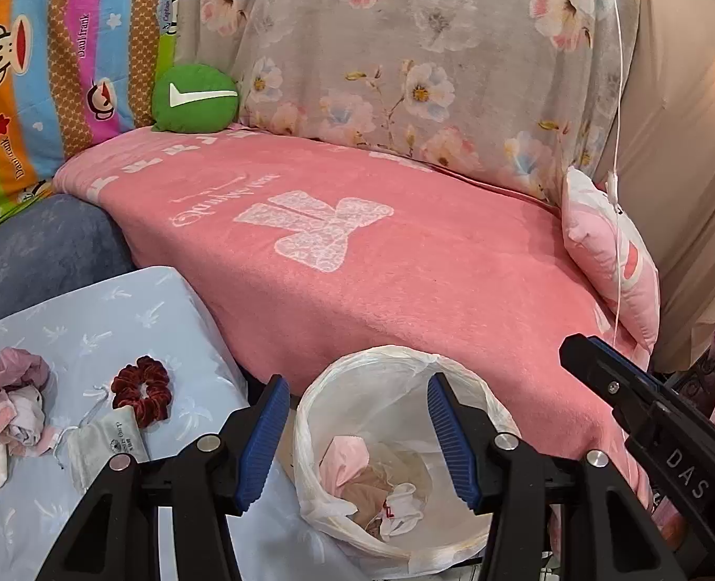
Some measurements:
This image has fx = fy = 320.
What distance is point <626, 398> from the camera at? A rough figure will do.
I'd estimate 9 centimeters.
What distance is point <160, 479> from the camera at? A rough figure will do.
I'd estimate 7 centimeters.
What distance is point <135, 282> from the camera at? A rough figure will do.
I'd estimate 42 centimeters.
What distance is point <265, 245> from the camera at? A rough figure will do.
I'd estimate 46 centimeters.
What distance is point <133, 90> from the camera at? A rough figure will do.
I'd estimate 77 centimeters.
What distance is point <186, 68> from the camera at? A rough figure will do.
I'd estimate 89 centimeters.
